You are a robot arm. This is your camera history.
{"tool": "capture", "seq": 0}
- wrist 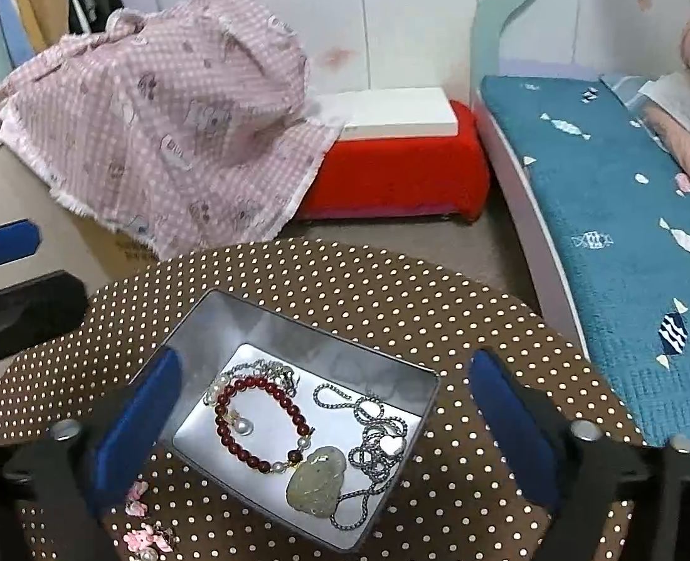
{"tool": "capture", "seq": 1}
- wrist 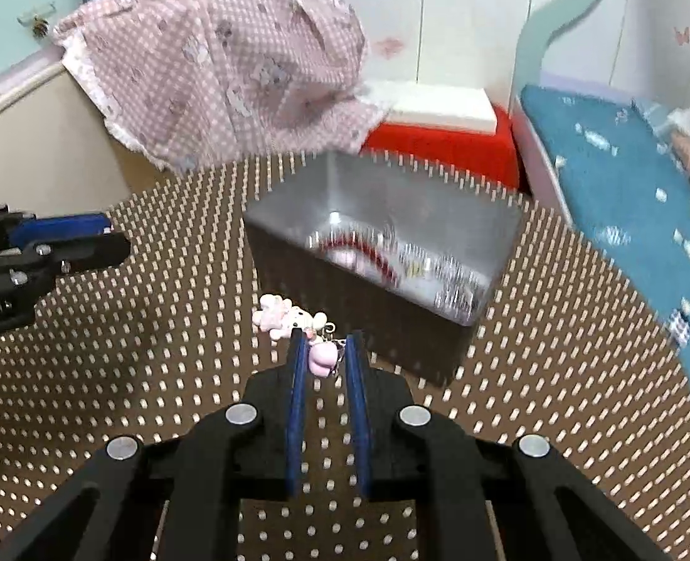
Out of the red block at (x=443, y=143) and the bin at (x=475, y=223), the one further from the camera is the red block.
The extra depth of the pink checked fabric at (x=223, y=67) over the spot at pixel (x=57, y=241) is 0.55 m.
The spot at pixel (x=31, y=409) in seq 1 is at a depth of 0.19 m.
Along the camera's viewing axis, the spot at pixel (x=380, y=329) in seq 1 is 0.21 m out.
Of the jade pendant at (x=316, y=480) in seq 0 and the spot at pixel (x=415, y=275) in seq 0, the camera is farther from the spot at pixel (x=415, y=275) in seq 0.
